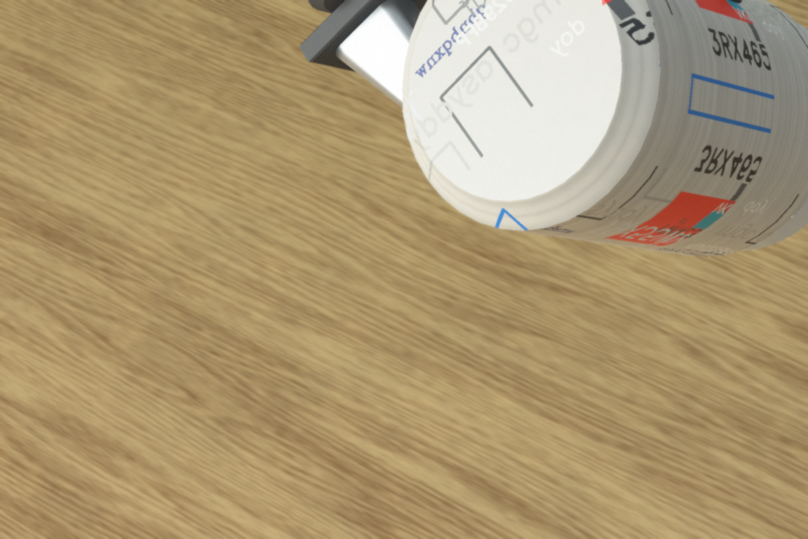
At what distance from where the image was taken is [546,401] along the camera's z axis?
167.0 cm

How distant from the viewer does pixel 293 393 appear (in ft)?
5.76

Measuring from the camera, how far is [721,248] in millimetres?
609

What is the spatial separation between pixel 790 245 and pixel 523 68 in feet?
3.77

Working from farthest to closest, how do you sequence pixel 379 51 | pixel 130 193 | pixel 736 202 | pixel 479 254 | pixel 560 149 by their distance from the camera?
pixel 130 193 > pixel 479 254 > pixel 379 51 > pixel 736 202 > pixel 560 149

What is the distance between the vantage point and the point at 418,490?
1.67 m

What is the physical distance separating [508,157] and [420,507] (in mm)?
1126

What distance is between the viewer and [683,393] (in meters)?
1.63

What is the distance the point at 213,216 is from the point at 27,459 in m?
0.23

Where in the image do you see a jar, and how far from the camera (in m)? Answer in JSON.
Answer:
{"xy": [614, 119], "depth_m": 0.533}

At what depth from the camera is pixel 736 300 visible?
65.40 inches

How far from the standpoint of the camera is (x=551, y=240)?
175.0 centimetres

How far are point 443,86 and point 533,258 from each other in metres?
1.19

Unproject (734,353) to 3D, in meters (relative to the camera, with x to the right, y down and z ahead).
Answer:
(0.216, 0.055, 1.637)

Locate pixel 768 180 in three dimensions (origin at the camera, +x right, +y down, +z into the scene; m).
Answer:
(0.086, -0.021, 0.587)

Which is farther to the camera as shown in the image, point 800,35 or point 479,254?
point 479,254

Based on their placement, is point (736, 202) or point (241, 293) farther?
point (241, 293)

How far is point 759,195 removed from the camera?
0.59 meters
